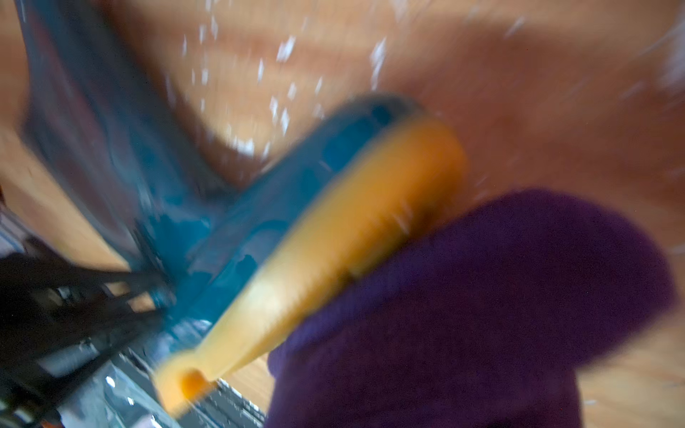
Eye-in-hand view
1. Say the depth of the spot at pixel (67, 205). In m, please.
Close to 0.291m.
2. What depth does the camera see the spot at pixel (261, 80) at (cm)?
About 14.8cm.
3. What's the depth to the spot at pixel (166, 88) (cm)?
It's roughly 18.2cm from the lens.
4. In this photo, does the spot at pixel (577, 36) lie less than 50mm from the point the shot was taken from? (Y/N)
N
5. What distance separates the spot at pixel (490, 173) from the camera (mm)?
It's roughly 110mm from the lens.
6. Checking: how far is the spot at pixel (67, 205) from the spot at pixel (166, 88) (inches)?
Roughly 9.4in.
